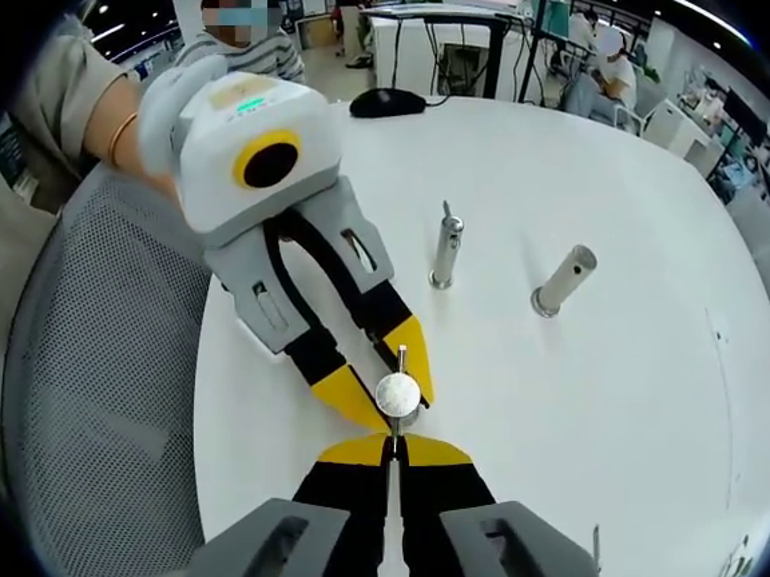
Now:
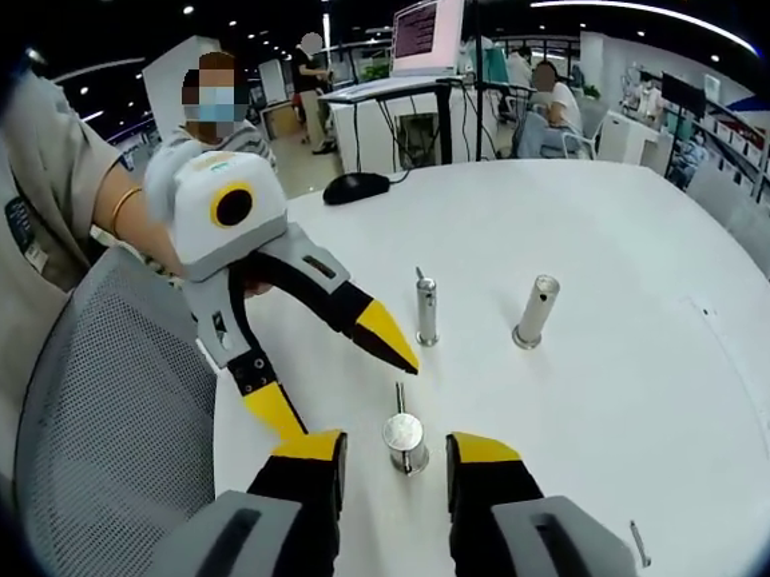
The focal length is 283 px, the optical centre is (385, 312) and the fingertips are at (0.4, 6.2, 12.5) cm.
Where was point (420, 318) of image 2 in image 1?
[438, 256]
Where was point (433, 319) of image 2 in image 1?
[452, 262]
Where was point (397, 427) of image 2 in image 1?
[392, 389]
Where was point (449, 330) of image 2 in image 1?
[466, 276]
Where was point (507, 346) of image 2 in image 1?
[523, 308]
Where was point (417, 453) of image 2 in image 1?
[408, 417]
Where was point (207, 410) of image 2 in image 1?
[196, 317]
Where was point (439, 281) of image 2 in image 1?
[466, 219]
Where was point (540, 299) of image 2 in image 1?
[573, 271]
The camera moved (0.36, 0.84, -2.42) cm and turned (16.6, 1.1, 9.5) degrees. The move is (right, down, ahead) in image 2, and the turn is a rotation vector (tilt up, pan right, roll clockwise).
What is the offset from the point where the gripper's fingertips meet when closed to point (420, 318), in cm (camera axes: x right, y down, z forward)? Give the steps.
Same point in image 1: (438, 256)
Lens distortion: too large to triangulate
Depth by eye ≈ 21.2 cm
Right of the camera = (x - centre x) × depth / focal length = (420 - 385) × 21.2 / 283 = 2.6 cm
Down from the camera = (y - centre y) × depth / focal length = (318 - 312) × 21.2 / 283 = 0.4 cm
From the fingertips = (right, down, depth) - fingertips = (2.6, 0.4, 21.2) - (0.4, 6.2, 12.5) = (2.2, -5.8, 8.7) cm
Between the fingers? no
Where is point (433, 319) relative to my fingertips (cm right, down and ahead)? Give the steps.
Same point in image 1: (452, 262)
Lens distortion: too large to triangulate
Depth by eye ≈ 21.2 cm
Right of the camera = (x - centre x) × depth / focal length = (433 - 385) × 21.2 / 283 = 3.6 cm
Down from the camera = (y - centre y) × depth / focal length = (319 - 312) × 21.2 / 283 = 0.5 cm
From the fingertips = (right, down, depth) - fingertips = (3.6, 0.5, 21.2) - (0.4, 6.2, 12.5) = (3.2, -5.7, 8.7) cm
Between the fingers? no
